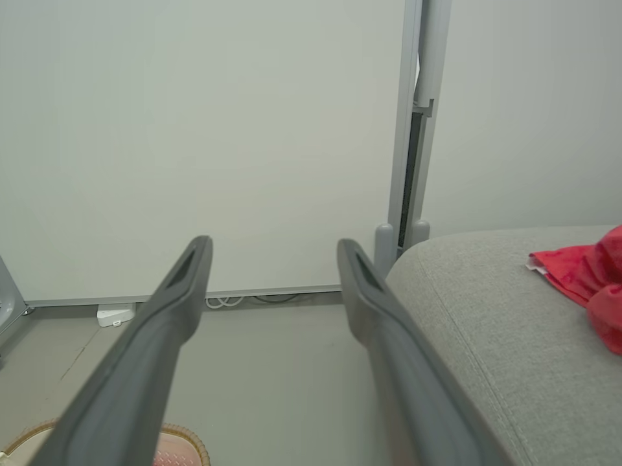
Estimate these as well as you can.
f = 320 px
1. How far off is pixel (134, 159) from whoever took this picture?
61.5 centimetres
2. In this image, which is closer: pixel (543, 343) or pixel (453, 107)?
pixel (543, 343)
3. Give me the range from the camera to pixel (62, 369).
65.9 centimetres
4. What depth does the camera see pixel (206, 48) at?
54.1 centimetres
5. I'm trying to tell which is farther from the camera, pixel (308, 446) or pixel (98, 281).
pixel (98, 281)
